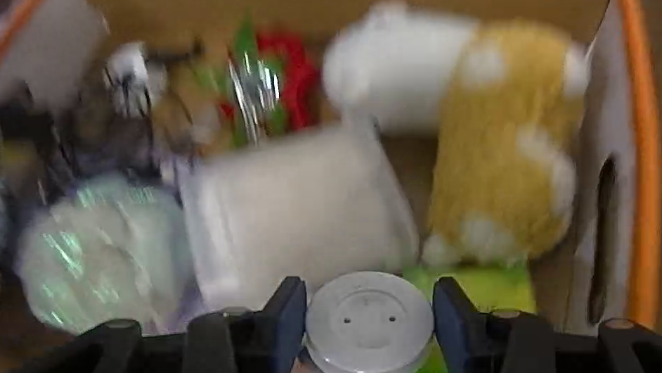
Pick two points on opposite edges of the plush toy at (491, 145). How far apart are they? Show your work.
Actual span ≈ 5.2 cm
Opposite edges: (439, 139), (572, 155)
Span in the image = √((572 − 439)² + (155 − 139)²) = 134 px
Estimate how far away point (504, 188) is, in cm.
18.1
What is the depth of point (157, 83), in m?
0.286
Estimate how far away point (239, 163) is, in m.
0.208
